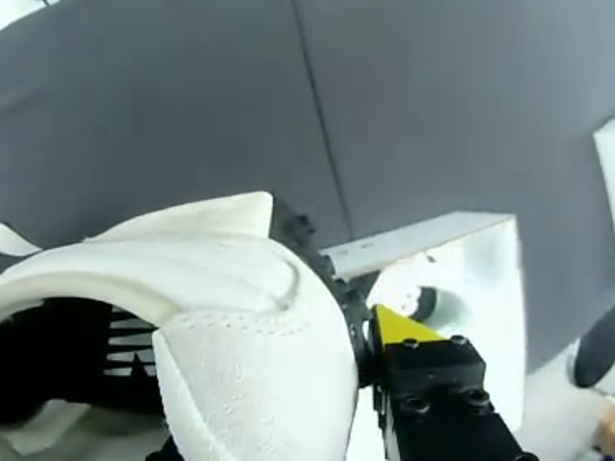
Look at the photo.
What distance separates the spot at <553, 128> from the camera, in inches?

16.5 in.

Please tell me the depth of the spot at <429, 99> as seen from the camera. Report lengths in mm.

Somewhere near 378 mm.

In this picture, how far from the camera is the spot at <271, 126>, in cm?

Somewhere near 35.0 cm.

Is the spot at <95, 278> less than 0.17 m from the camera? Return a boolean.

true

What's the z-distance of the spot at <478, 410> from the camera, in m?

0.068 m from the camera.

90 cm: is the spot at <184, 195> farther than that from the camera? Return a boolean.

false

